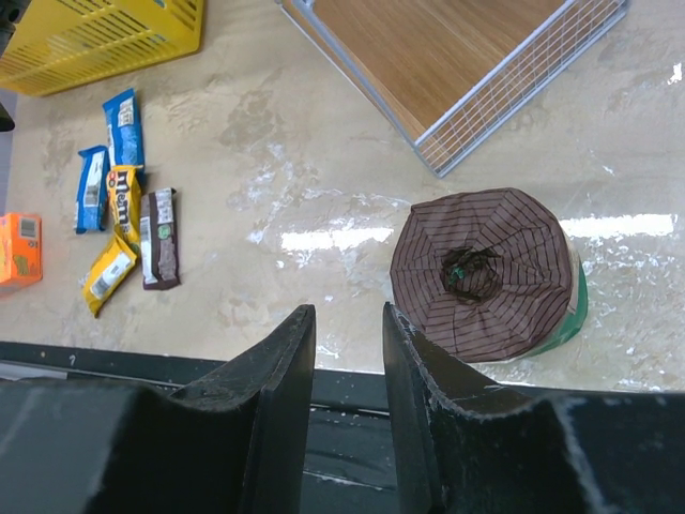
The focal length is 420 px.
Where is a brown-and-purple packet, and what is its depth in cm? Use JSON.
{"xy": [157, 218], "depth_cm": 52.6}
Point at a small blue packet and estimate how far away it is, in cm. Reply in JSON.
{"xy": [91, 198], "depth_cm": 57.7}
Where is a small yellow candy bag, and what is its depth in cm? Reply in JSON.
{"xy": [112, 265], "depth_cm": 53.9}
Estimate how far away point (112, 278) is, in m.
0.54
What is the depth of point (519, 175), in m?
0.36
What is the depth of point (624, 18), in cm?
33.6
